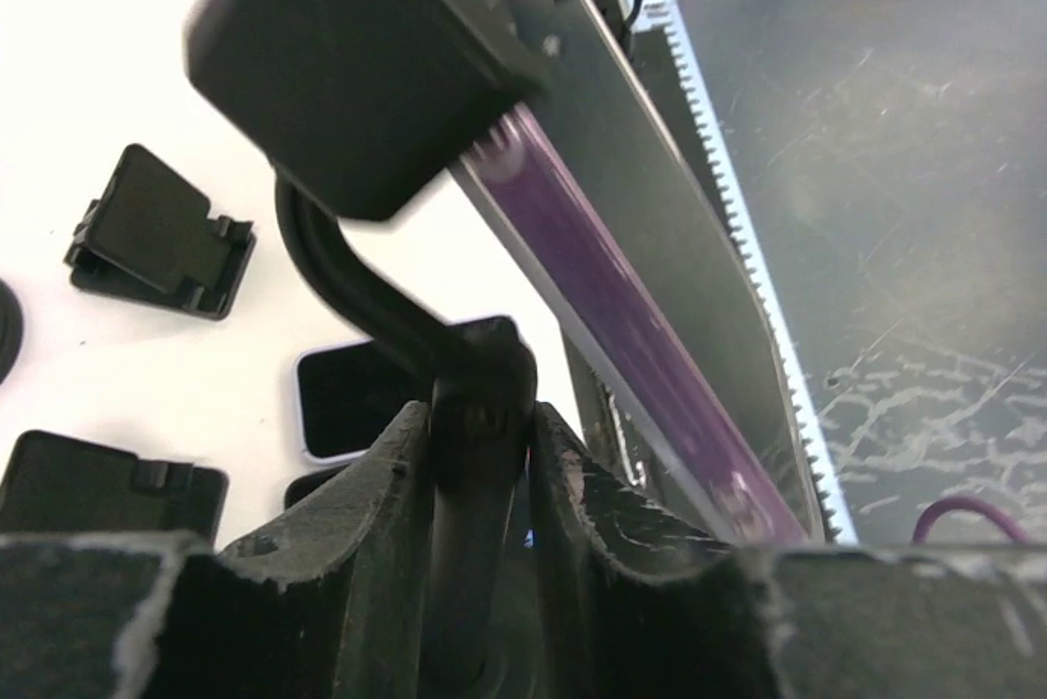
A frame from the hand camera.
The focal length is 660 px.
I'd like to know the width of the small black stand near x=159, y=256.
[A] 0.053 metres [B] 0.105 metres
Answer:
[B]
